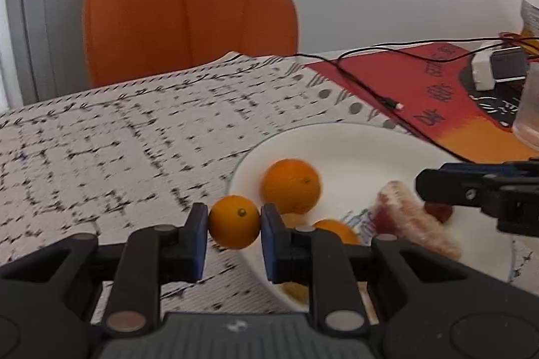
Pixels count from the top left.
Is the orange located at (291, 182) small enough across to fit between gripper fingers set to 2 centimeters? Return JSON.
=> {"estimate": false}
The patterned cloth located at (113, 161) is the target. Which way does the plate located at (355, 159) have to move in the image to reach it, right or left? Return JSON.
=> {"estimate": "left"}
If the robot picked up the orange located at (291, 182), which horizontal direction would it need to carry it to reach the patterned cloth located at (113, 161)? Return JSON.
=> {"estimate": "left"}
